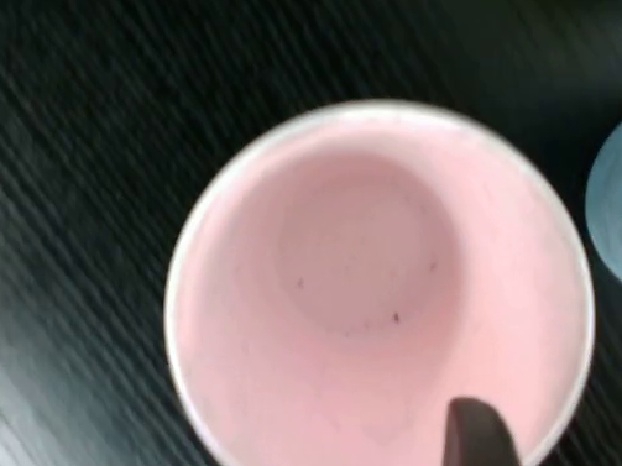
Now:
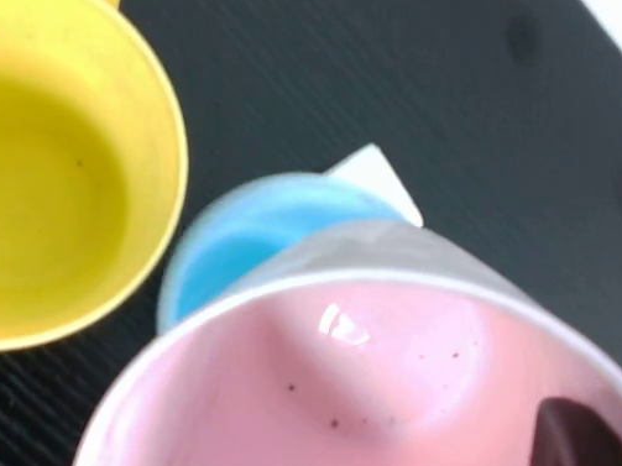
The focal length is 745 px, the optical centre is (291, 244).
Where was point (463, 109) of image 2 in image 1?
out of view
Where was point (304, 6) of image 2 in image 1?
out of view
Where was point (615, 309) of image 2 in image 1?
out of view
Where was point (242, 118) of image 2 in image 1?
out of view
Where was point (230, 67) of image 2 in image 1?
out of view
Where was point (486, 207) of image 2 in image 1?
out of view
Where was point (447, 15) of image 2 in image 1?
out of view
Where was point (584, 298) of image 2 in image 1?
out of view
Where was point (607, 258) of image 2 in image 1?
out of view
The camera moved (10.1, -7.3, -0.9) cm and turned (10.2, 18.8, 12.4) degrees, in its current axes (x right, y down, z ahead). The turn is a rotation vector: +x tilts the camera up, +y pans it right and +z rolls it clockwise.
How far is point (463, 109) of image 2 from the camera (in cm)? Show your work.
Same point in image 1: out of view, so can't triangulate
Depth by eye ≈ 31.9 cm
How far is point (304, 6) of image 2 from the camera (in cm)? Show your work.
Same point in image 1: out of view, so can't triangulate
Depth by eye ≈ 29.8 cm
